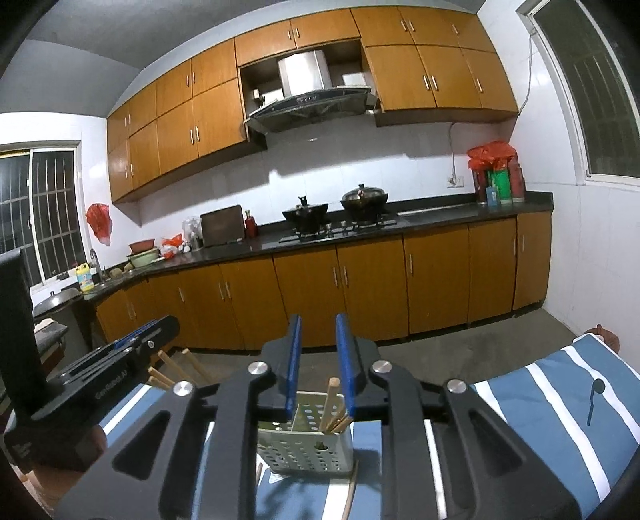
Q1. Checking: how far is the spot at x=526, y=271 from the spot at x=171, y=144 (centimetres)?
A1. 281.7

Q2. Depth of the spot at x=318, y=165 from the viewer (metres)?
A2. 1.840

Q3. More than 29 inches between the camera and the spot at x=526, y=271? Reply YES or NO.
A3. YES

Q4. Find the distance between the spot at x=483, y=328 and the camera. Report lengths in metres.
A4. 1.382

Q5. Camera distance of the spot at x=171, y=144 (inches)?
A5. 61.3

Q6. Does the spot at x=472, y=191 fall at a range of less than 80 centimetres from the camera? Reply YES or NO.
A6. NO

